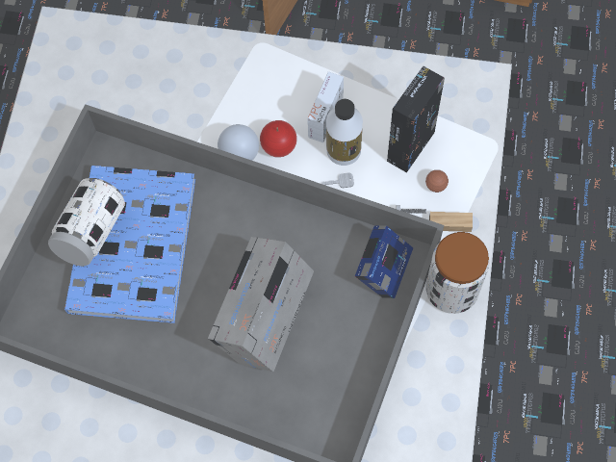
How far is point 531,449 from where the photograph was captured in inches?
100.18

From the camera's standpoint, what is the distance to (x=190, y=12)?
2998 mm

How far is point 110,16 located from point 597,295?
4.465 ft

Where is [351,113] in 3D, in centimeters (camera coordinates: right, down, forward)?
(6.6, -17.8, 170.9)

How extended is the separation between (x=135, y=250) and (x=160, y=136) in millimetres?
185

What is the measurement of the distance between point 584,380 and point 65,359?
4.413 feet

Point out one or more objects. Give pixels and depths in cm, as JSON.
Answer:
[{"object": "box", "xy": [384, 262], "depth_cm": 171.3}]

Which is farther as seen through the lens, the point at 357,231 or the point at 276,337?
the point at 357,231

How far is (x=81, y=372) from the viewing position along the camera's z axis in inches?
64.45

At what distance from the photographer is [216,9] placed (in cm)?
300.1

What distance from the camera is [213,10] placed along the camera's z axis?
3.00m

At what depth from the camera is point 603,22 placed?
296.3 centimetres

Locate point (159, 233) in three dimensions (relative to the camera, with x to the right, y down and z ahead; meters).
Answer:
(-0.232, 0.004, 1.770)

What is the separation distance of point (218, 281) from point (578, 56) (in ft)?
5.02

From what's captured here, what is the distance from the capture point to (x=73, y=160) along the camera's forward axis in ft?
5.95

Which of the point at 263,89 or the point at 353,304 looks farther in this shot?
the point at 263,89

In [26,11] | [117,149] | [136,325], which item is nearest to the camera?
[136,325]

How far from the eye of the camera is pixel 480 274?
5.278 ft
